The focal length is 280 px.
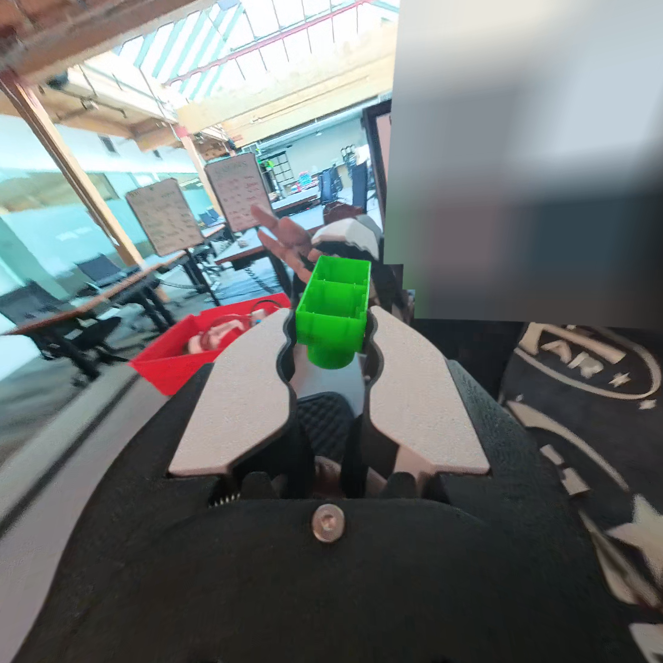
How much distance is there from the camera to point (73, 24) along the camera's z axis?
2898 mm

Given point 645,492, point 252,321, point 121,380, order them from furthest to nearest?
point 121,380 → point 252,321 → point 645,492

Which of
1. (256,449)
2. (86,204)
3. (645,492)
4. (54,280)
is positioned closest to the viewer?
(256,449)

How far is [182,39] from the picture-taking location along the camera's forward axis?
4407 millimetres

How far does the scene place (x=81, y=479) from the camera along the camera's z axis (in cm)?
46.2

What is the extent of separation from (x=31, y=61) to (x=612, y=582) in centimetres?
557.9

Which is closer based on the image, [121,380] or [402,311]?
[402,311]

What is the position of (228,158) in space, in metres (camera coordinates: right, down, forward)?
(-0.483, -0.811, 1.304)

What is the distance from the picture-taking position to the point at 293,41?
4.898 metres

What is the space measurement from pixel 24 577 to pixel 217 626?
1.748 ft

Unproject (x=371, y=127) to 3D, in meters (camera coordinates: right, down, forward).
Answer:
(0.085, -0.433, 0.592)

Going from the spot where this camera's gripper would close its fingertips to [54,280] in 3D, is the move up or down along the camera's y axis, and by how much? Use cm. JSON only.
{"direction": "up", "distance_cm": 79.5}

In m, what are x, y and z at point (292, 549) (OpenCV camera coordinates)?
(-0.006, 0.036, 0.046)

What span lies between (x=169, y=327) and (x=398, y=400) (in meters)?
3.753

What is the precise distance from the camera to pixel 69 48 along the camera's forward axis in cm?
306.4

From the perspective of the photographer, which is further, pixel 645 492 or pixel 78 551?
pixel 645 492

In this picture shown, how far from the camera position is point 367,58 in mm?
4988

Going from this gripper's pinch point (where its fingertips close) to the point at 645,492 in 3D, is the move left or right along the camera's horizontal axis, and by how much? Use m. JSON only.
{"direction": "right", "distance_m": 0.194}

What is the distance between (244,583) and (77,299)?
9.975 ft

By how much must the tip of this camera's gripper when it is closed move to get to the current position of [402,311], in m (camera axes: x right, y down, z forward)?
(0.067, -0.009, 0.116)

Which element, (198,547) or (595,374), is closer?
(198,547)

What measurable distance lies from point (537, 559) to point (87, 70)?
672.9 cm

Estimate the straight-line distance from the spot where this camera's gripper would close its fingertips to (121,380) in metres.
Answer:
0.844

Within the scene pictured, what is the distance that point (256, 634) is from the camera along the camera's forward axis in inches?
1.50

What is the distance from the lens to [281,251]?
0.216 m

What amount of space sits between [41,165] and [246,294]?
4.352 meters

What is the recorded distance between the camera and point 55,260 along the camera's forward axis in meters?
4.469
